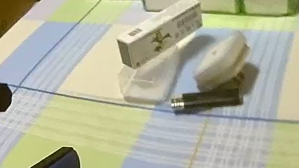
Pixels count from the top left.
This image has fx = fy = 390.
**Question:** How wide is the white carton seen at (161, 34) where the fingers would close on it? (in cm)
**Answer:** Around 4.4 cm

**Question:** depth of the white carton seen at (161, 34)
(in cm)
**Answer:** Around 47.6 cm

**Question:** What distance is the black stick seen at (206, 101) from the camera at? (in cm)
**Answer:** Around 43.8 cm

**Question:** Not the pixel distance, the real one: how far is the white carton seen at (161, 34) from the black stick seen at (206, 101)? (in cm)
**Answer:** Around 10.4 cm

